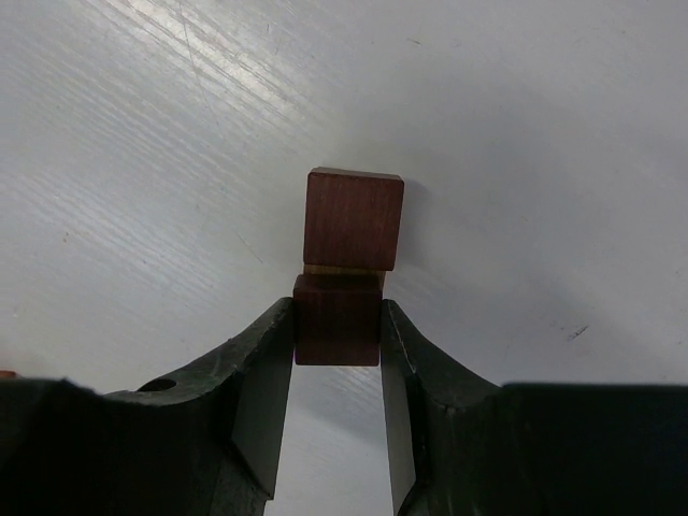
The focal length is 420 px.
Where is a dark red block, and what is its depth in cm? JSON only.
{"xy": [338, 306], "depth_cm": 13.7}
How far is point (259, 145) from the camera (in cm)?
15.3
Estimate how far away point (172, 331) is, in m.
0.176
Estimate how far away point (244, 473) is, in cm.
8.0
